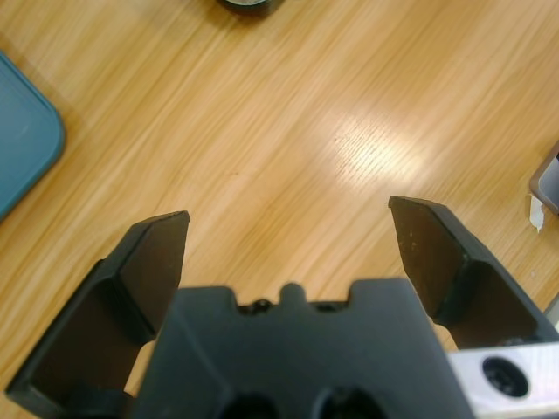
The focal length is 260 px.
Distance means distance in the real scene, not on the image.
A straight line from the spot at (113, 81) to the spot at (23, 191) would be twelve centimetres long.
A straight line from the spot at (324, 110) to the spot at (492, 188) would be eighteen centimetres long.
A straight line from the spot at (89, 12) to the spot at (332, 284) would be thirty-two centimetres long.
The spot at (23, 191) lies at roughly twenty-one centimetres from the camera.
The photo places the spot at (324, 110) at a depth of twenty-three centimetres.
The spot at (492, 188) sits twenty-five centimetres from the camera.
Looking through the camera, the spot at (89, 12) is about twenty-one centimetres away.
